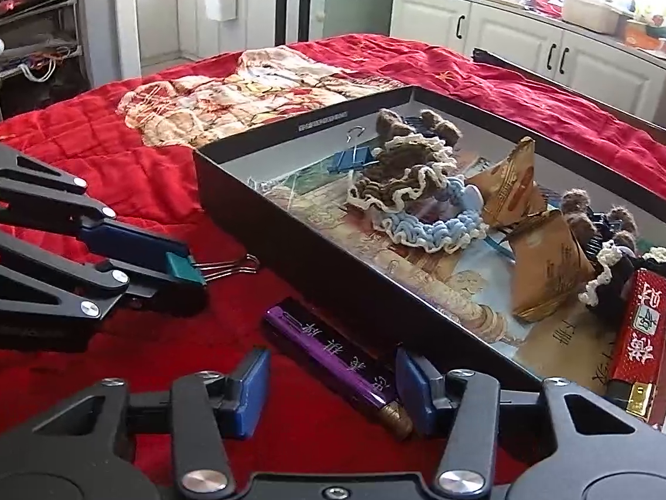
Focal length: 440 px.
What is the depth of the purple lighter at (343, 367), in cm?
18.6
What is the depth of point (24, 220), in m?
0.168
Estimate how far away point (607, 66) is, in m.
1.320
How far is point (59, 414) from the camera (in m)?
0.069
